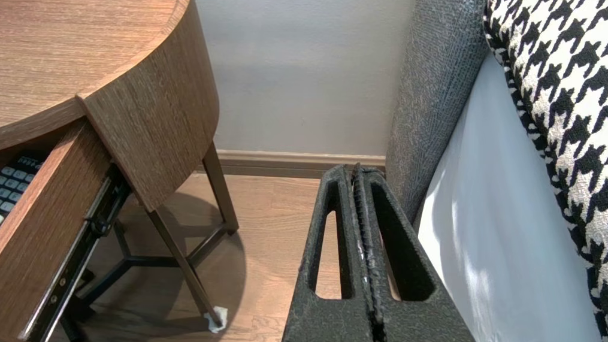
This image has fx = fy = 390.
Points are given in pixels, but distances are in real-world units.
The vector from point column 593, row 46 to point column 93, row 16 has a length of 391 millimeters.
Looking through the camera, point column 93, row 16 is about 368 millimeters away.
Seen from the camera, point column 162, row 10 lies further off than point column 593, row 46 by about 212 millimeters.
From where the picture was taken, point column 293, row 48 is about 692 millimeters away.
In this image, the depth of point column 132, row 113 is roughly 315 millimeters.
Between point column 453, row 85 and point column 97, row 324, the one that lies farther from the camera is point column 97, row 324.
